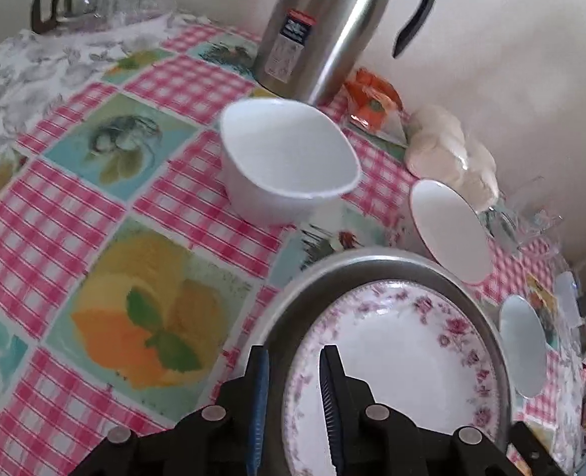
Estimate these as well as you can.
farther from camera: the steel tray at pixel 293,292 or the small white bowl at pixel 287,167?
The small white bowl is more distant.
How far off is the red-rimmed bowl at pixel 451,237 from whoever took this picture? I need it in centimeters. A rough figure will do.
Around 30 centimeters.
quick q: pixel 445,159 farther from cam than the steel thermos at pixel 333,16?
Yes
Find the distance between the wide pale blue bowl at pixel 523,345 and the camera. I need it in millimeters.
265 millimeters from the camera.
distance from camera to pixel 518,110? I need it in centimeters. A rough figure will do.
42 centimeters or so.
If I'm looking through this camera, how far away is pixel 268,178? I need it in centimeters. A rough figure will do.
Maybe 28 centimeters.
